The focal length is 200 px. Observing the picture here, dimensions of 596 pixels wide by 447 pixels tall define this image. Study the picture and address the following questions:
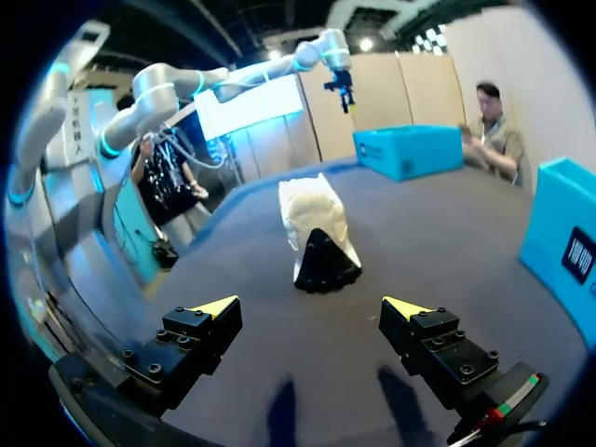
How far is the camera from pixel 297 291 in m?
0.26

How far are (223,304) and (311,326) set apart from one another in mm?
131

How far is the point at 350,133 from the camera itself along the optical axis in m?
2.12

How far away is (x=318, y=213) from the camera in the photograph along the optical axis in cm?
21.6

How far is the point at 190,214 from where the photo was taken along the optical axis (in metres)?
1.20

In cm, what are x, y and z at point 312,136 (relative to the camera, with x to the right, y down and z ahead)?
(1.2, -100.4, 195.5)

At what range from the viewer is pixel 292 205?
223 mm

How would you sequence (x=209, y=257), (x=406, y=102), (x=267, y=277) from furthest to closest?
1. (x=406, y=102)
2. (x=209, y=257)
3. (x=267, y=277)

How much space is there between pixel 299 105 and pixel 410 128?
1.35m

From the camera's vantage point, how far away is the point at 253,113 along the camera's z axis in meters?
1.65

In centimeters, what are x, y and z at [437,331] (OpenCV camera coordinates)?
(5.2, 4.2, 6.0)

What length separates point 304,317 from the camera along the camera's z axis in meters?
0.22

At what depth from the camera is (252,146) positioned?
208.8cm

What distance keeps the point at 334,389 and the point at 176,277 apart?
39.8cm

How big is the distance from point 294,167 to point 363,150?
1.53 metres

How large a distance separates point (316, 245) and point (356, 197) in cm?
31.0

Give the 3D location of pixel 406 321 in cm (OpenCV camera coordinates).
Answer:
(4.3, 4.2, 7.4)

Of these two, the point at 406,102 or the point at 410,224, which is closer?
the point at 410,224

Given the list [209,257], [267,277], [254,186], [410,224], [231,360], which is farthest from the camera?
[254,186]

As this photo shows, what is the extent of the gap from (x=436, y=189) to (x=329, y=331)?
436mm

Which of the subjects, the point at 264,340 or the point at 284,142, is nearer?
the point at 264,340

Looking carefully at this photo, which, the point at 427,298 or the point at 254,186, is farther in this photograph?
the point at 254,186

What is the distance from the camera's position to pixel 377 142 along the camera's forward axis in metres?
0.57
